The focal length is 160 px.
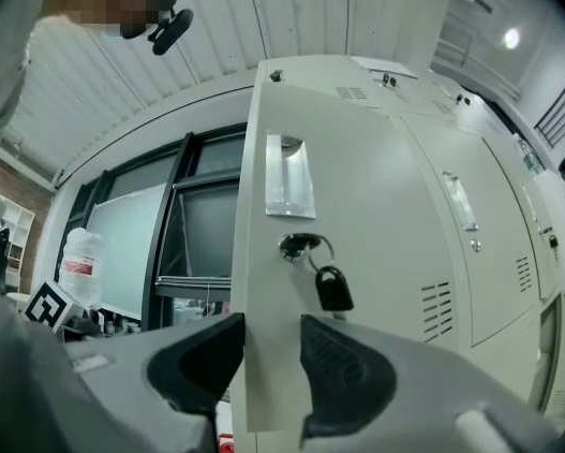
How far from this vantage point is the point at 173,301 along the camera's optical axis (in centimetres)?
106.2

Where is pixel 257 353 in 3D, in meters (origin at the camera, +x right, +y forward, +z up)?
(-0.017, 0.097, -0.091)

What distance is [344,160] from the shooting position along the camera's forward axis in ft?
0.531

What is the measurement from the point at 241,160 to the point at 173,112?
3.163 feet

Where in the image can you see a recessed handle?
[291, 179]

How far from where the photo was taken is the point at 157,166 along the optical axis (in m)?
1.569

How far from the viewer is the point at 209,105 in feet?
4.157

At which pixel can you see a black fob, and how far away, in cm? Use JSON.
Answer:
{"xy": [333, 289], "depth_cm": 11.5}

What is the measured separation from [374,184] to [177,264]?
1.414 metres

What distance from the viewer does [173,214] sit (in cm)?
115.4

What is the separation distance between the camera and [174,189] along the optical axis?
1.202 metres

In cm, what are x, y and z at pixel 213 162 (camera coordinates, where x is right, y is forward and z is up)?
(-68.9, 150.3, 65.6)

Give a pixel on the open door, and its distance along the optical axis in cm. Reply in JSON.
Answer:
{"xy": [357, 238], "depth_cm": 13.8}

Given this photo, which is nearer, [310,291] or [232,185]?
[310,291]

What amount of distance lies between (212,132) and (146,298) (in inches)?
66.07

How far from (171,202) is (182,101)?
111.2 cm

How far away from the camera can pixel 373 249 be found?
138mm

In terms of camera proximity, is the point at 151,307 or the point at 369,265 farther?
the point at 151,307

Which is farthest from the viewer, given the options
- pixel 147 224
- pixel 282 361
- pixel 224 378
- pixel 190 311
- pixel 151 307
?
pixel 147 224

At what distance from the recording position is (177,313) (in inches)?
41.43
